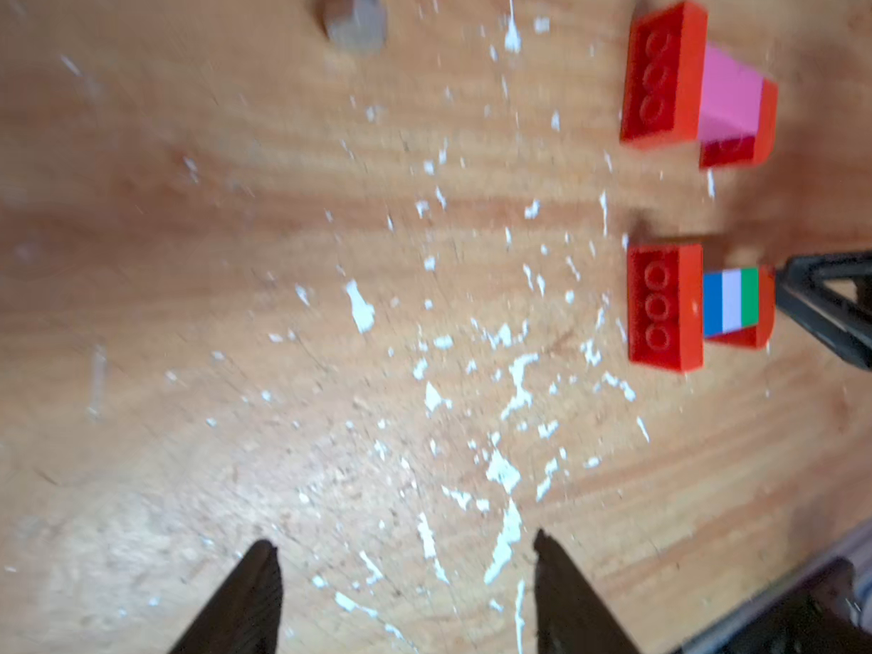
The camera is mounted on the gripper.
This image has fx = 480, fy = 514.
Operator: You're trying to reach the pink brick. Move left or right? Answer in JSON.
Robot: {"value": "right"}
